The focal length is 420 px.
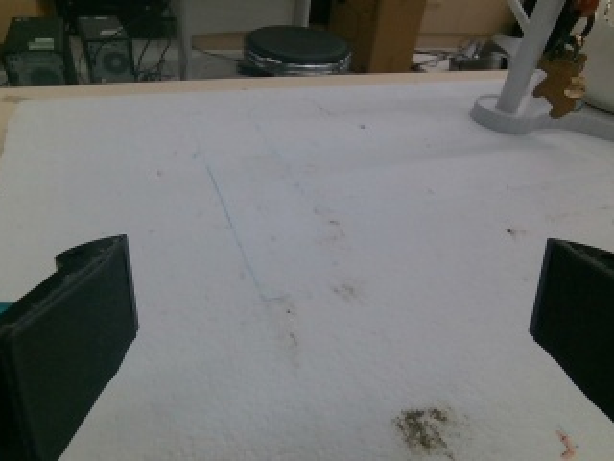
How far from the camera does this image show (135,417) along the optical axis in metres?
0.149

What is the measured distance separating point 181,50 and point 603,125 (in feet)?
5.301

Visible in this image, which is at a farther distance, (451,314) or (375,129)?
(375,129)

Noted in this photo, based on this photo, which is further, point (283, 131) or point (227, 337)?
point (283, 131)

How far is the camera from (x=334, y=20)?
8.018 feet

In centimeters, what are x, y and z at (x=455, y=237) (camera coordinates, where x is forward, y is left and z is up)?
(25.8, -9.1, -0.4)

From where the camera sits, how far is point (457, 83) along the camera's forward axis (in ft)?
1.584

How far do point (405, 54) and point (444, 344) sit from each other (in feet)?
7.712

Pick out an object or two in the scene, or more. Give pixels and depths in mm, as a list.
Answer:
- small brown pendant (563, 81): 360 mm

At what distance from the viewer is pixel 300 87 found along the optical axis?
1.376 ft

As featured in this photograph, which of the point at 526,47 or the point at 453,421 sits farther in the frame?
the point at 526,47

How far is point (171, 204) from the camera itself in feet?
0.817

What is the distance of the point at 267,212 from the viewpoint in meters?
0.254

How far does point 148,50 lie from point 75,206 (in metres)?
2.189

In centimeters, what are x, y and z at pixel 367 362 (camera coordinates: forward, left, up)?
(18.1, -2.6, -5.7)

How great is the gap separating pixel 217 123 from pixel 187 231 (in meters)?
0.140

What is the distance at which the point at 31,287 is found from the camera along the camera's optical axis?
0.611 ft

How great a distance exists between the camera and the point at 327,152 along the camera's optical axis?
0.322 meters
